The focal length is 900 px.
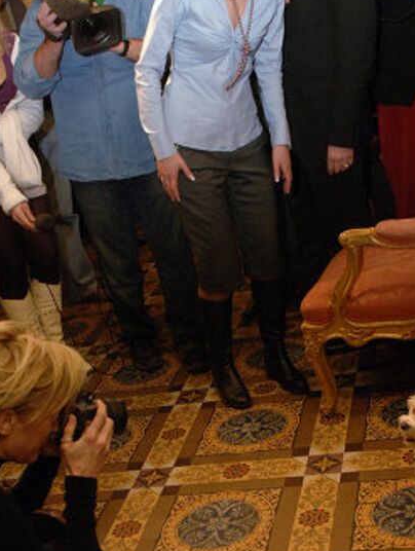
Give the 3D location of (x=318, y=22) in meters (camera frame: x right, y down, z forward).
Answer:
(0.36, -0.81, 2.90)

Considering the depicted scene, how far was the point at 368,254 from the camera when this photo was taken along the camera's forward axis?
2941mm

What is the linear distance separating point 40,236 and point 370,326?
1312mm

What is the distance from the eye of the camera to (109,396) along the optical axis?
3.55m

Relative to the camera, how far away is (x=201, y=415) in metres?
3.26

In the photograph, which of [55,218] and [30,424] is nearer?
[30,424]

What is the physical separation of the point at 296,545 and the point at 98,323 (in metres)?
2.03

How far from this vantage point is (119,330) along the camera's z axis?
4144 millimetres

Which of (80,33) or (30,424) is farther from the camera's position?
(80,33)

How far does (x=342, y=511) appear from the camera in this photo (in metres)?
2.55

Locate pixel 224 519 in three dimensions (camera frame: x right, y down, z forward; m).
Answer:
(0.05, 0.72, 2.65)

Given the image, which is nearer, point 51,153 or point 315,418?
point 315,418

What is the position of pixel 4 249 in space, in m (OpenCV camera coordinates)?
(-0.76, -0.10, 3.38)

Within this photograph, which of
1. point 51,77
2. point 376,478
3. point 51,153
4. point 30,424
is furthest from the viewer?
point 51,153

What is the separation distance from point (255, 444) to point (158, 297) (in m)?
1.51

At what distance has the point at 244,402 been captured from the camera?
10.6 feet

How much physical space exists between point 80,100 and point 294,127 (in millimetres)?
767

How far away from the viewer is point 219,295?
311 cm

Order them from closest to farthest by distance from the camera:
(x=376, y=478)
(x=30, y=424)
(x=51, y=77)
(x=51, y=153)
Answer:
(x=30, y=424) → (x=376, y=478) → (x=51, y=77) → (x=51, y=153)

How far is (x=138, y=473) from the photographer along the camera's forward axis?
2.99 meters

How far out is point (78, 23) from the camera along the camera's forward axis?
2926mm

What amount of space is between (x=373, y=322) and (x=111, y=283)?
3.80 feet

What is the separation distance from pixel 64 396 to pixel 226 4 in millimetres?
1553
